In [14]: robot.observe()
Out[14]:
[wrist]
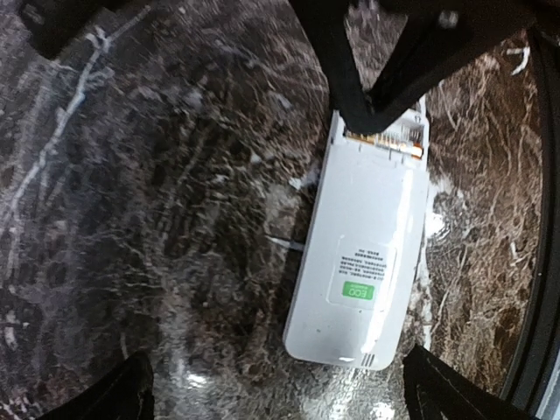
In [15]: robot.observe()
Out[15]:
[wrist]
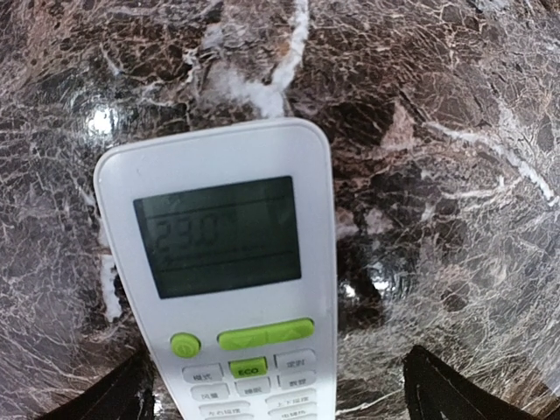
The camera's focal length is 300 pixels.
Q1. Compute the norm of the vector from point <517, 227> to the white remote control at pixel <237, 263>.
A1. 12.2 centimeters

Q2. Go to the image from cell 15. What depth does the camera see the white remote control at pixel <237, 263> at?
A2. 7.1 centimeters

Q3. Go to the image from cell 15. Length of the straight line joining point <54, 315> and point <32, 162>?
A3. 5.5 centimeters

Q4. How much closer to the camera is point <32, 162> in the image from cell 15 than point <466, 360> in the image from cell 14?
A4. 7.1 centimeters

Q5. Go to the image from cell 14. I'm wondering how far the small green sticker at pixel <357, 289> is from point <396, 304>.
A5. 2.2 centimeters

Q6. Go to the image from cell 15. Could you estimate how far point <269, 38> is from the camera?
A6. 7.1 centimeters

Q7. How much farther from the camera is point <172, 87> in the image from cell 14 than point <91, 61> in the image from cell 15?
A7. 9.6 centimeters

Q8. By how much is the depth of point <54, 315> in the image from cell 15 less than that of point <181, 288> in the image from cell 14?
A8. 6.1 centimeters

